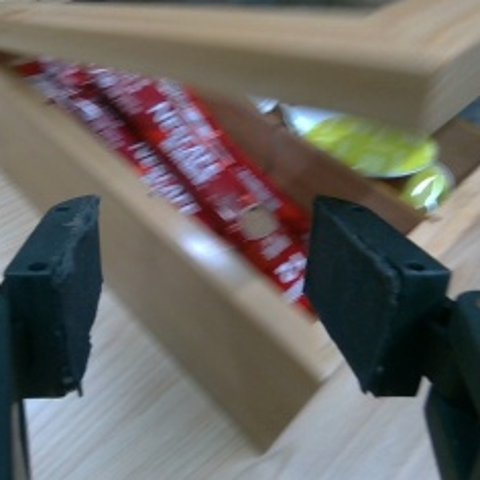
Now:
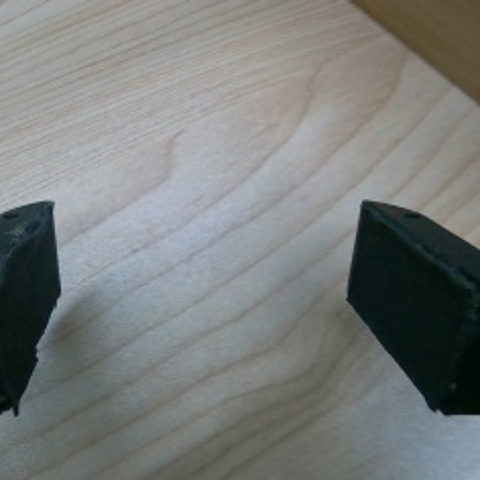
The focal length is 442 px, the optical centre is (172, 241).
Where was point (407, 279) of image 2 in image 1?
on the gripper
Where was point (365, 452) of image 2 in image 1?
out of view
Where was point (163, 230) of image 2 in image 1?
out of view
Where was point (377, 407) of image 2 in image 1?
out of view
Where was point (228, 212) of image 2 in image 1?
out of view
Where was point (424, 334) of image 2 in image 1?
on the gripper
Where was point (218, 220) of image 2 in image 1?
out of view
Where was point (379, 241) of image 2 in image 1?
on the gripper
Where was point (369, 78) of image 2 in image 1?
hidden
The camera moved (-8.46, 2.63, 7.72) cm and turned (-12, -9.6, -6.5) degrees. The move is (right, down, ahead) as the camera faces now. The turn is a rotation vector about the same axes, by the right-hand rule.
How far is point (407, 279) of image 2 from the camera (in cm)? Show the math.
In image 1: it moves with the camera, so can't triangulate
Depth ≈ 7.8 cm
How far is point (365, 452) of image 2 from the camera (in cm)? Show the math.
In image 1: out of view, so can't triangulate
Depth ≈ 9.2 cm
